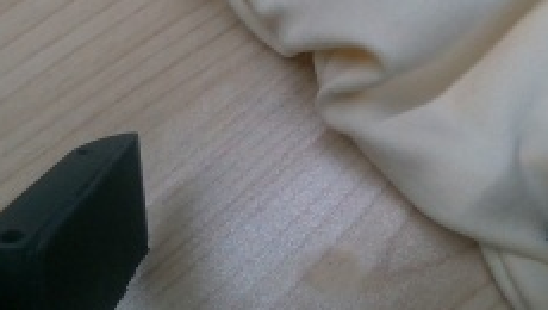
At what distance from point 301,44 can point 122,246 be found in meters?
0.057

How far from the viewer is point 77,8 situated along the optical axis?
134 millimetres

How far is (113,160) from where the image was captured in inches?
3.26

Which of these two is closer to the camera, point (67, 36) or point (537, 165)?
point (537, 165)

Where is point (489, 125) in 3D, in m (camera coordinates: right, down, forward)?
(0.041, -0.006, 0.097)

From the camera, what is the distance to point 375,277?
0.105 meters

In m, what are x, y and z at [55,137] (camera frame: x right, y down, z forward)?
(-0.050, -0.004, 0.121)

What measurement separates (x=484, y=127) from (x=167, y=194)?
68 mm

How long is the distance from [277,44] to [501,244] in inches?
2.54

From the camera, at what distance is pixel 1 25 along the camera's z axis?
0.440 ft

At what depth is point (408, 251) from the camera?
0.106 metres

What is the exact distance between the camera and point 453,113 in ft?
0.364

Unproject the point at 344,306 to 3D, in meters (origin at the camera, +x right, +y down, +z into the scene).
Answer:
(0.014, 0.030, 0.104)

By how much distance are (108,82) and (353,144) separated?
0.060 meters

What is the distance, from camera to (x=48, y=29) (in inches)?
5.21

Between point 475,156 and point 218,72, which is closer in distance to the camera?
point 475,156

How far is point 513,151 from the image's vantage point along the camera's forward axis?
93mm

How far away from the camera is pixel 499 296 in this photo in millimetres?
102

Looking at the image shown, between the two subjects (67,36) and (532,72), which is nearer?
(532,72)

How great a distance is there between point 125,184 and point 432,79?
68 millimetres

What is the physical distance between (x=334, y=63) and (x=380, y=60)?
0.40 inches
